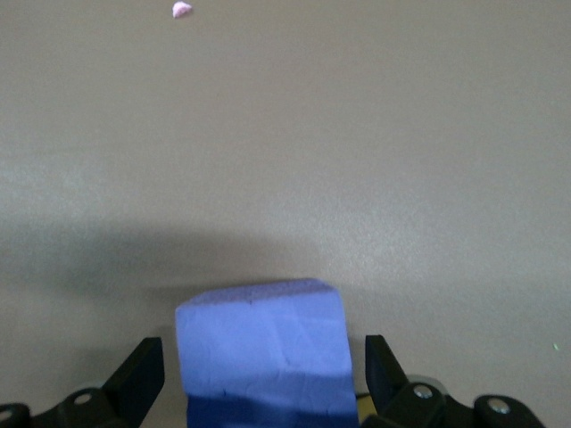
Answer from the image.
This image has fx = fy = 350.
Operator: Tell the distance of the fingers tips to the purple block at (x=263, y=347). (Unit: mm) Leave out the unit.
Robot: 56
